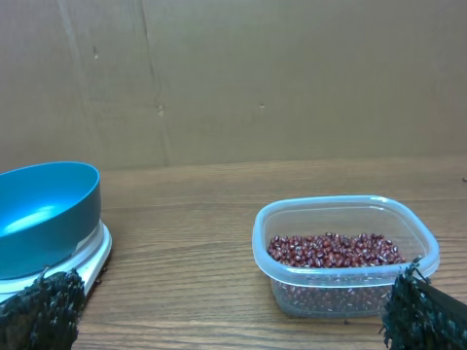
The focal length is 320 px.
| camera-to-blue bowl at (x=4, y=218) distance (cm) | 38.9 |
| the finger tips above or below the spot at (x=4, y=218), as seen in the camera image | below |
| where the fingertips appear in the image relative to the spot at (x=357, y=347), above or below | above |
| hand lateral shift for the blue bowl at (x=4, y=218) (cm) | left: 29.2 |
